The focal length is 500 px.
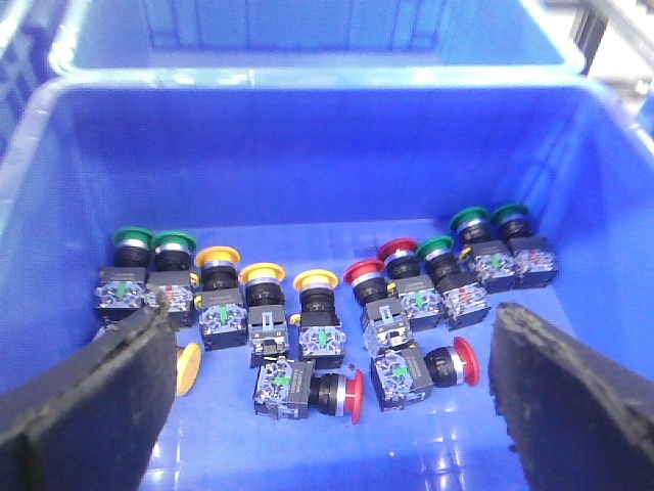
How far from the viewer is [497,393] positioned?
3.93 inches

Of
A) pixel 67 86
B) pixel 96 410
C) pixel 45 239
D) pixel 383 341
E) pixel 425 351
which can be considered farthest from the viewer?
pixel 425 351

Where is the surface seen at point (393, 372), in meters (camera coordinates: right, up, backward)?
(0.049, -0.112, -0.376)

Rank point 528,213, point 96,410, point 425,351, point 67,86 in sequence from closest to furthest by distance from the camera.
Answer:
point 96,410, point 67,86, point 425,351, point 528,213

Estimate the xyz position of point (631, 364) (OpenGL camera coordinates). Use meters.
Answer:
(0.221, -0.104, -0.369)

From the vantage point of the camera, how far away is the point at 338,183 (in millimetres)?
451

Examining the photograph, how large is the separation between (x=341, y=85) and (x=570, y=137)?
0.204 meters

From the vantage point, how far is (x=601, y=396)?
6.9 cm

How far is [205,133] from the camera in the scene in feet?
1.277

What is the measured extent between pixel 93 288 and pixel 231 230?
130 mm

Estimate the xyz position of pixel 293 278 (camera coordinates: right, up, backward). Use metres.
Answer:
(-0.031, -0.051, -0.451)

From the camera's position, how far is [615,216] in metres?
0.378

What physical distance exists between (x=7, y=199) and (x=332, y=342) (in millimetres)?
235

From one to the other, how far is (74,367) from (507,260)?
1.384 ft

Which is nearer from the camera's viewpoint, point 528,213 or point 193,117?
point 193,117

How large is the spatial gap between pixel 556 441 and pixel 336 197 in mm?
389

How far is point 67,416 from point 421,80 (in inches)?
14.45

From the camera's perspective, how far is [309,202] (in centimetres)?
46.4

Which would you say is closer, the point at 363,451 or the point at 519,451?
the point at 519,451

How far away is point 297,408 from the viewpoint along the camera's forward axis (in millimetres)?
362

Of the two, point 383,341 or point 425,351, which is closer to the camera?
point 383,341

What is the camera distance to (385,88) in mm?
382

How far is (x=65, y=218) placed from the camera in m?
0.347
